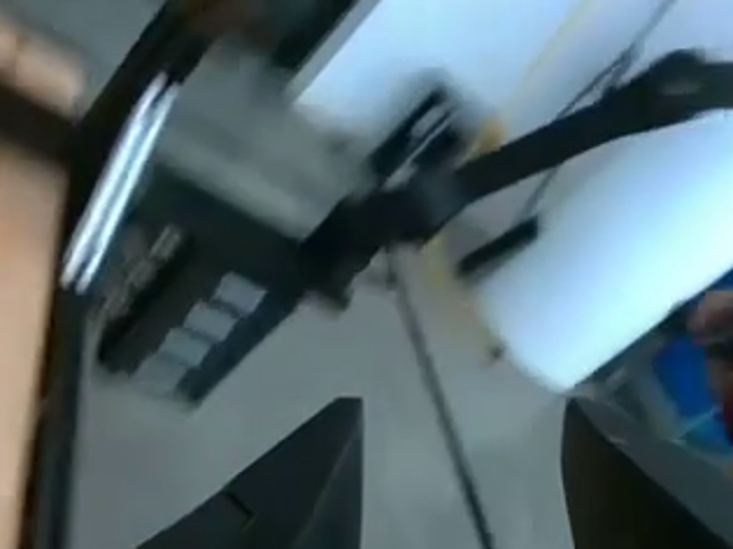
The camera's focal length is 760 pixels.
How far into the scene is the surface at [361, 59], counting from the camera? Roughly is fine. Approximately 3.5 m.
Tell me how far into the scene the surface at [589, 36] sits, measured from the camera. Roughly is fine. Approximately 3.4 m.
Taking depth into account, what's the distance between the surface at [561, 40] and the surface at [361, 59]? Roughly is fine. Approximately 0.9 m.
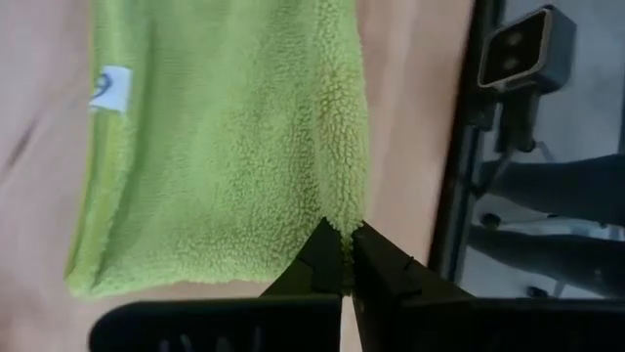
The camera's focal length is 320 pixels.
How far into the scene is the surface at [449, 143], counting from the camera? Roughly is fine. Approximately 0.2 m.
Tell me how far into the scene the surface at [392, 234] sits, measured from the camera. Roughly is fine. Approximately 0.2 m.
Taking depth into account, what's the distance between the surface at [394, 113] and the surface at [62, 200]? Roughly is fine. Approximately 0.2 m.
